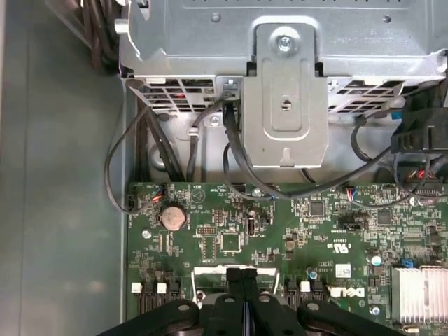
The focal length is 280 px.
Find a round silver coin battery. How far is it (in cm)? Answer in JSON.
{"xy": [173, 217], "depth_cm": 23.3}
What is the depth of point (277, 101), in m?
0.159
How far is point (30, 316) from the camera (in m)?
0.123
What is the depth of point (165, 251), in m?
0.238
